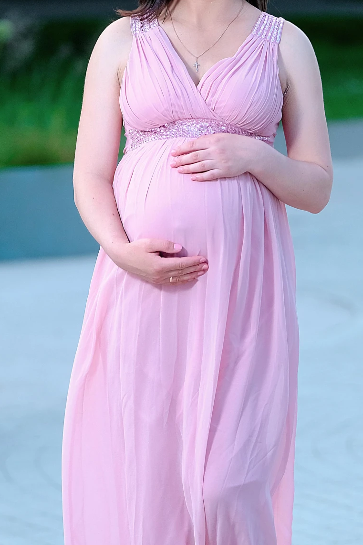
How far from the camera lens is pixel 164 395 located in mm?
7668

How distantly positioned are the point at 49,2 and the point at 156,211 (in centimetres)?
5458

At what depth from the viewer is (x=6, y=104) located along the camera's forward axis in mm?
29987

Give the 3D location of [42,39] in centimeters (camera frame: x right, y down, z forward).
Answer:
(-242, -406, 5696)

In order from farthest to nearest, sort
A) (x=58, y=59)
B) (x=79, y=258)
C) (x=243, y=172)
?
1. (x=58, y=59)
2. (x=79, y=258)
3. (x=243, y=172)

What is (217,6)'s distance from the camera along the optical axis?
25.9 feet

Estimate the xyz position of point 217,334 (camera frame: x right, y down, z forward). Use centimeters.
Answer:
(8, 14, 755)

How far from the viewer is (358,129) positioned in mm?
36505

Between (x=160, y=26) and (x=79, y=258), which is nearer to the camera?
(x=160, y=26)

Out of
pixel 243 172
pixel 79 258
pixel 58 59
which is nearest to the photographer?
pixel 243 172

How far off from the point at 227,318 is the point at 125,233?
1.11 feet

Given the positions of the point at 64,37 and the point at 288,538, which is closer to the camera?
the point at 288,538

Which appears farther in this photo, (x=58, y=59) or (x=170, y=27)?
(x=58, y=59)

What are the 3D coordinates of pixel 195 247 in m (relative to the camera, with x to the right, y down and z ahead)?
(0.03, -0.06, 7.62)

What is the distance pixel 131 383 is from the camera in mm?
7684

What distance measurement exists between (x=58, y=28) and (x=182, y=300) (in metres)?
51.1

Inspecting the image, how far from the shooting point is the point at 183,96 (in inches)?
302

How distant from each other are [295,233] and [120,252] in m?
19.5

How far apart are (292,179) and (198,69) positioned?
1.14ft

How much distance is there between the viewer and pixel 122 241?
7.64 metres

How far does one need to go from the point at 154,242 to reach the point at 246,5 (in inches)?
32.1

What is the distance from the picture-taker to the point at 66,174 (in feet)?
82.7

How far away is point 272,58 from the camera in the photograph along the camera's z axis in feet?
25.5
